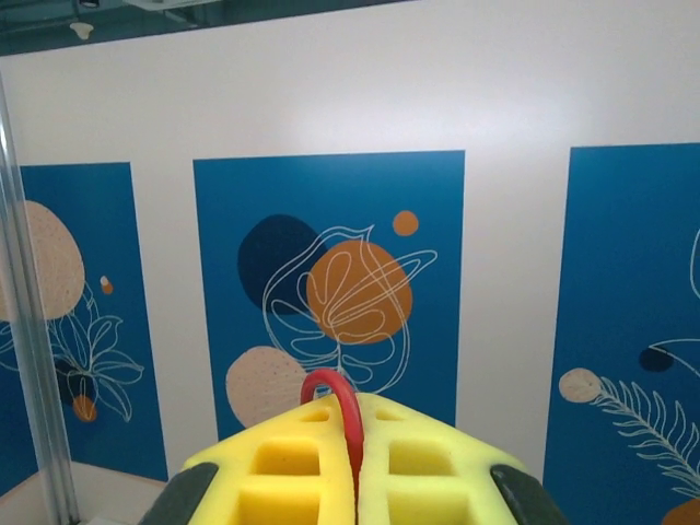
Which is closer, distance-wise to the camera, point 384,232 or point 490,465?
point 490,465

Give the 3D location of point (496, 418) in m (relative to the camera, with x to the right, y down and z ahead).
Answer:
(0.212, 0.223, 0.611)

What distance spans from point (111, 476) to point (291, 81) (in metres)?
0.859

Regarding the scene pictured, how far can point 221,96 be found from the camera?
0.639 metres

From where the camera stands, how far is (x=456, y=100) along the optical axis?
1.781 ft

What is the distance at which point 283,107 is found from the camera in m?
0.613

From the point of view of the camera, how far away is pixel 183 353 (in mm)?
761

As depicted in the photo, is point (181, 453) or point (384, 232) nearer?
point (384, 232)

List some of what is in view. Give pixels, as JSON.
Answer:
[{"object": "single cable", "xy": [341, 385]}]

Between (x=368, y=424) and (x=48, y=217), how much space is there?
2.991ft

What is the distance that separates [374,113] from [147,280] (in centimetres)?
48.4

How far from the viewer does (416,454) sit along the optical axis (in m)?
0.073

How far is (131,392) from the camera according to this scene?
817mm

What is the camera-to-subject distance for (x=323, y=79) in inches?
23.18

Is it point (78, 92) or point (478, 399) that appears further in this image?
point (78, 92)

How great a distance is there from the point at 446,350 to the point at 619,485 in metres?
0.290

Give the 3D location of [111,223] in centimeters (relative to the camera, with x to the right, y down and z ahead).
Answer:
(-41.5, -6.8, 74.8)

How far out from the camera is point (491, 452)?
0.067m
